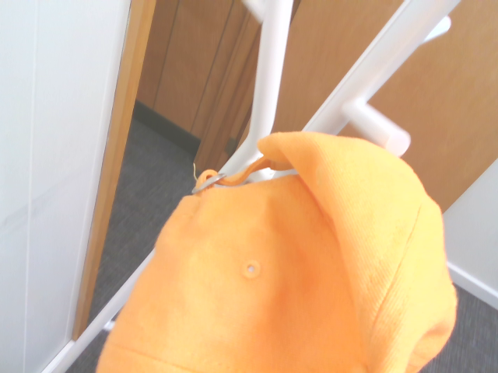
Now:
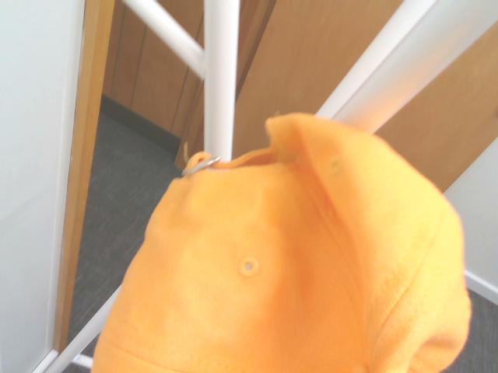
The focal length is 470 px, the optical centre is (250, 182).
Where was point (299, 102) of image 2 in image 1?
[317, 106]
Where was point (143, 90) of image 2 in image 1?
[165, 92]
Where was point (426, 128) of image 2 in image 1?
[443, 133]
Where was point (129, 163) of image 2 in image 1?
[149, 163]
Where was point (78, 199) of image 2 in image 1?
[108, 183]
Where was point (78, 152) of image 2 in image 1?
[112, 136]
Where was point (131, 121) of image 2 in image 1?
[152, 123]
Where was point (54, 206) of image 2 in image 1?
[87, 188]
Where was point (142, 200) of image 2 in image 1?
[161, 199]
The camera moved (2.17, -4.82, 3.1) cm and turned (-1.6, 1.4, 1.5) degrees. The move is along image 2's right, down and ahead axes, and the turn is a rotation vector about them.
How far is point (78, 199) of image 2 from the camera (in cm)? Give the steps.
In image 1: (108, 183)
Lens distortion: small
With the camera's turn undone = (108, 183) rotated by (1.6, -1.4, -1.5) degrees = (95, 174)
Parallax in y = 174 - 199 = -25 px
Pixels from centre = 174 - 182 = -8 px
Depth = (focal length * move down - pixels from centre * move ahead) / parallax = (470 * (-4.82) - (-8) * 3.1) / (-25) = (-2265.4 - (-24.8)) / (-25) = -2240.6 / (-25) = 89.6 cm
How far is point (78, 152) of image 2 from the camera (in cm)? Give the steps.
In image 1: (112, 136)
Lens distortion: small
With the camera's turn undone = (112, 136) rotated by (1.6, -1.4, -1.5) degrees = (98, 126)
Parallax in y = 126 - 152 = -26 px
Pixels from centre = 126 - 182 = -56 px
Depth = (focal length * move down - pixels from centre * move ahead) / parallax = (470 * (-4.82) - (-56) * 3.1) / (-26) = (-2265.4 - (-173.6)) / (-26) = -2091.8 / (-26) = 80.5 cm
